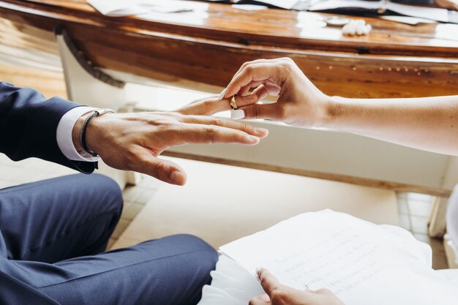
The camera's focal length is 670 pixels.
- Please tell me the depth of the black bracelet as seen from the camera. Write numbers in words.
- thirty inches
